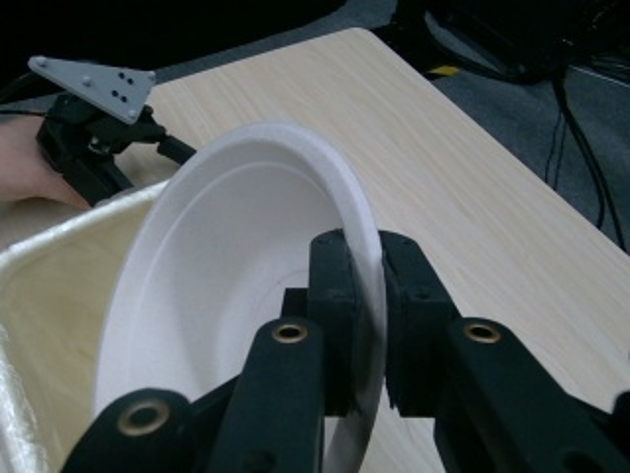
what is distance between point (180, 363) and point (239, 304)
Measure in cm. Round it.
About 4 cm

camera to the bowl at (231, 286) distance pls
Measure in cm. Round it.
About 19 cm

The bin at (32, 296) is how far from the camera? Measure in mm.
About 241 mm

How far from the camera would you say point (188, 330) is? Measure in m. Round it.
About 0.19 m

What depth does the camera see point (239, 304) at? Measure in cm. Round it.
About 19 cm

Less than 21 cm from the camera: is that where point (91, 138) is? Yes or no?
No

